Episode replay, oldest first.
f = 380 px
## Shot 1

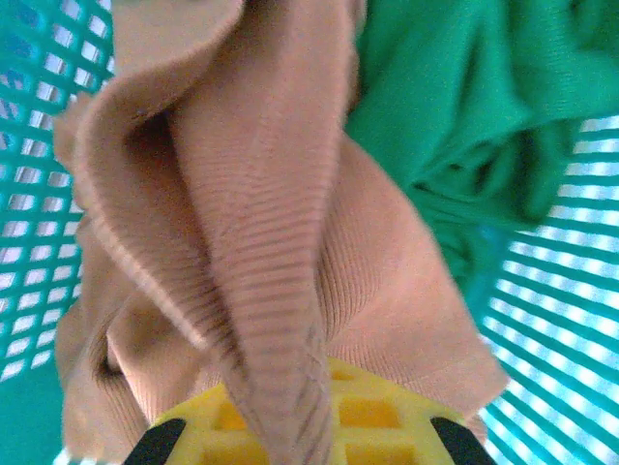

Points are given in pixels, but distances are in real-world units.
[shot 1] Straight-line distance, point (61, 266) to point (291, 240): 14.6 centimeters.
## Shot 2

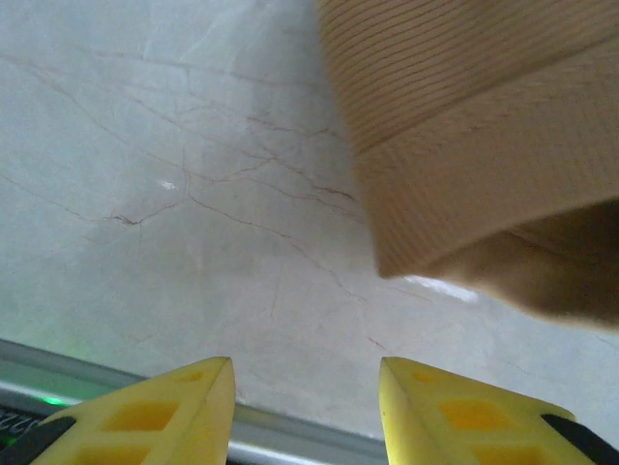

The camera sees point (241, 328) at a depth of 12.2 centimeters.
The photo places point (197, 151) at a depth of 9.9 centimeters.
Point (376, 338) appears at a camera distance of 12.6 centimeters.
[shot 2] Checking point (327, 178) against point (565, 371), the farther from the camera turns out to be point (565, 371).
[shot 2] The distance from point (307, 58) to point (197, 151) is 3.7 centimeters.
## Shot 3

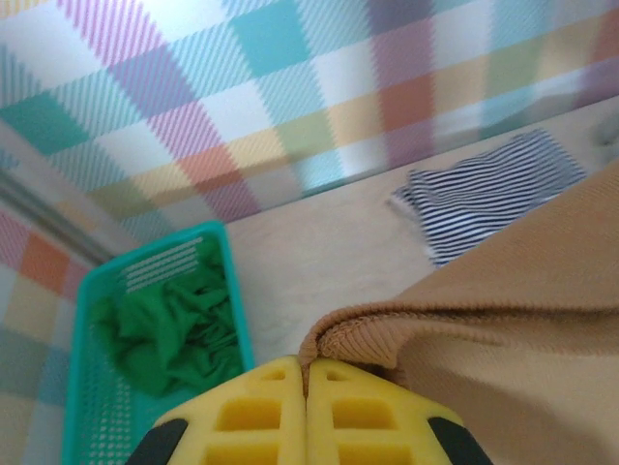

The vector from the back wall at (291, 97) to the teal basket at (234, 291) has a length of 30.4 centimeters.
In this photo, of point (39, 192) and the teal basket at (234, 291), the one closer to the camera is the teal basket at (234, 291).
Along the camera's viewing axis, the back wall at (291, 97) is 58.1 centimeters out.
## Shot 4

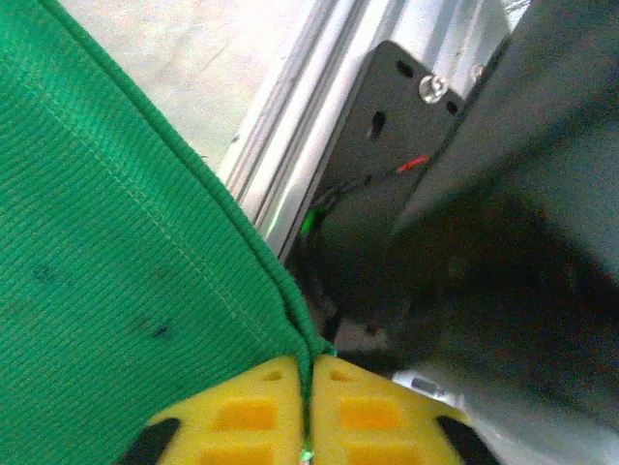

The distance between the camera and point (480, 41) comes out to 21.7 centimeters.
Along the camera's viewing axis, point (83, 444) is 11.2 centimeters out.
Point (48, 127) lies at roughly 10.6 centimeters from the camera.
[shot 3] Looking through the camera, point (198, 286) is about 60.7 centimeters away.
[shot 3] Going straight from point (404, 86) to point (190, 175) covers 38.7 centimeters.
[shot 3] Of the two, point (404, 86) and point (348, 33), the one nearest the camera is point (348, 33).
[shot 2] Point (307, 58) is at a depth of 9.1 centimeters.
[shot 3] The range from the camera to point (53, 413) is 57.5 centimeters.
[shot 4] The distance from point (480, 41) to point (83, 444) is 26.4 centimeters.
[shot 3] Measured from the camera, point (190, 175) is 66.6 centimeters away.
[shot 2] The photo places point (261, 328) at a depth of 12.3 centimeters.
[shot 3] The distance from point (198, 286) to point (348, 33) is 43.5 centimeters.
